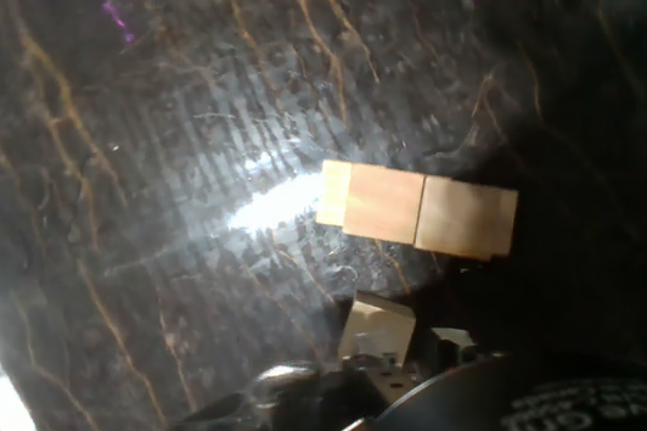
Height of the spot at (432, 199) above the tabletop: 2.2 inches.
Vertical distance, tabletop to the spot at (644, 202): 0.0 inches.
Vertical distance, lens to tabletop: 11.2 inches.
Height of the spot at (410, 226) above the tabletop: 2.3 inches.
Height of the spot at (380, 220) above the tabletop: 2.3 inches.
